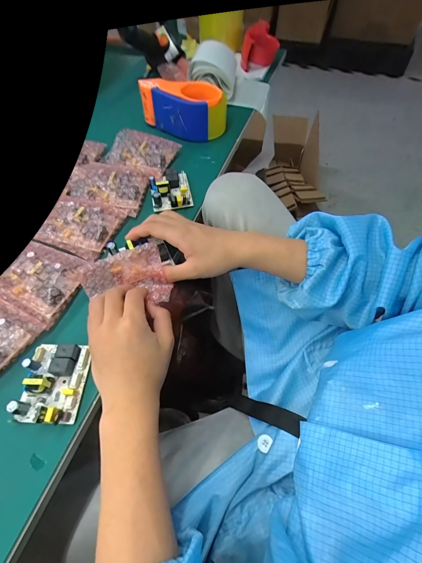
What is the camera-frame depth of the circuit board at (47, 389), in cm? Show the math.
Opposite edges: (6, 405), (79, 405)
Real size across the line of sight ≈ 7.7 cm
Apparent size = 79 − 6 = 73 px
Focal length ≈ 280 px
Distance = focal length × real size / apparent size = 280 × 7.7 / 73 = 29.5 cm
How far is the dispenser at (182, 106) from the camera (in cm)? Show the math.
Opposite edges: (142, 108), (227, 108)
Real size across the line of sight ≈ 16.1 cm
Apparent size = 227 − 142 = 85 px
Distance = focal length × real size / apparent size = 280 × 16.1 / 85 = 53.0 cm
